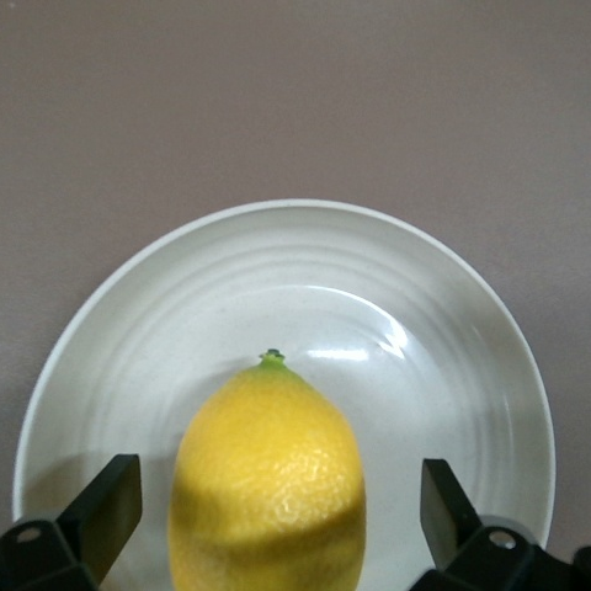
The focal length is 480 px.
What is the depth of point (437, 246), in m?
0.188
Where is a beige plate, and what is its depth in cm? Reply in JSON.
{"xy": [480, 371], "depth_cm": 19.8}
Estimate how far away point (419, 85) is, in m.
0.228
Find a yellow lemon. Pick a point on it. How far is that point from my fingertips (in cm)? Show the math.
Where the fingertips would meet: at (281, 481), depth ~ 16.4 cm
Yellow lemon: at (269, 488), depth ~ 12.8 cm
Ahead = object depth - fingertip depth = 12.8 - 16.4 = -3.6 cm
Right of the fingertips ~ -0.1 cm
Down from the fingertips ~ -1.2 cm
Straight-line distance = sqrt(ahead**2 + right**2 + down**2) = sqrt((-3.6)**2 + (-0.1)**2 + (-1.2)**2) = 3.8 cm
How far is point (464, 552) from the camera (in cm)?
10.0
